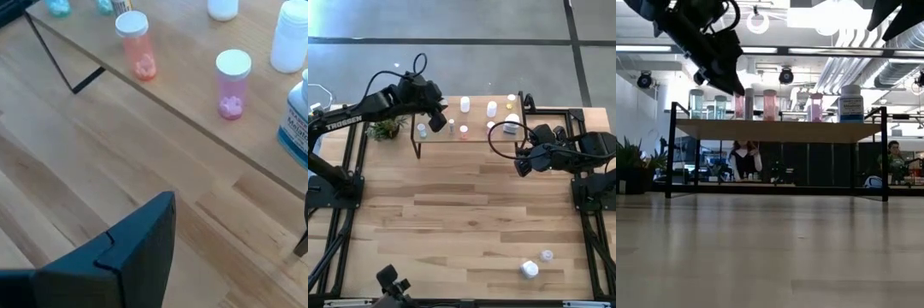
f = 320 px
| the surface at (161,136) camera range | 45.7 centimetres |
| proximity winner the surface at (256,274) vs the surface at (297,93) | the surface at (297,93) |
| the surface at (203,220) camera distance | 39.0 centimetres |
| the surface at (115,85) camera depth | 51.6 centimetres |
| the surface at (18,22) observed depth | 62.4 centimetres |
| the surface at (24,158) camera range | 47.5 centimetres |
